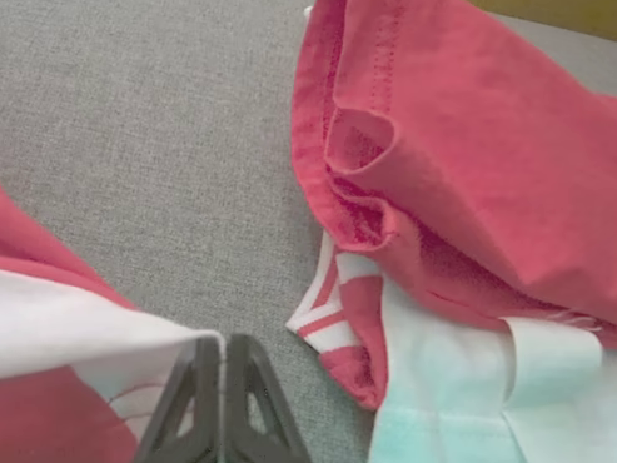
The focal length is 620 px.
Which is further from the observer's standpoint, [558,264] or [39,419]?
[558,264]

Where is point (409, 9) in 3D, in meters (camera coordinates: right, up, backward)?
(0.030, 0.068, -0.207)

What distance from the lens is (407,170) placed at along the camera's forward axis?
162 millimetres

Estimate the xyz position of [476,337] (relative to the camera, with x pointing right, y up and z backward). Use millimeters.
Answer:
(47, -30, -181)

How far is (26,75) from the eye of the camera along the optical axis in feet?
0.784

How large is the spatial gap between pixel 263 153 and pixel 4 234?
12.8 cm

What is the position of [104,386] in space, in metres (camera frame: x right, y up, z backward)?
(-0.037, -0.028, -0.106)

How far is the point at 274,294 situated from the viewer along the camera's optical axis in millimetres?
193

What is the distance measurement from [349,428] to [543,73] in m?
0.133

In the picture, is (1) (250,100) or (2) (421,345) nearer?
(2) (421,345)

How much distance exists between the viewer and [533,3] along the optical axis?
20.84 inches

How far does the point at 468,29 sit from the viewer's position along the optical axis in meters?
0.211

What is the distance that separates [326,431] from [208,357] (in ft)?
0.282

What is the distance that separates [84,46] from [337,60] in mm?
116

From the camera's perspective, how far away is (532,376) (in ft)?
0.573

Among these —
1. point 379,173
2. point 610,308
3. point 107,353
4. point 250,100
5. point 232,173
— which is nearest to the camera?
point 107,353

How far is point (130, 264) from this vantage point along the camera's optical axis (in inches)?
7.33

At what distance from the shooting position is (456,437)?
6.51 inches

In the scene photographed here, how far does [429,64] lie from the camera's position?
0.205 metres

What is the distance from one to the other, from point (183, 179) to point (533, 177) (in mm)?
111

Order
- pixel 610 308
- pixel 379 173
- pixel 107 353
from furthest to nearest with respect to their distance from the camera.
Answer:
pixel 610 308 → pixel 379 173 → pixel 107 353

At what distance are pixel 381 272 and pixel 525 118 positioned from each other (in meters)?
0.071

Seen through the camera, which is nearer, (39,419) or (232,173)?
(39,419)
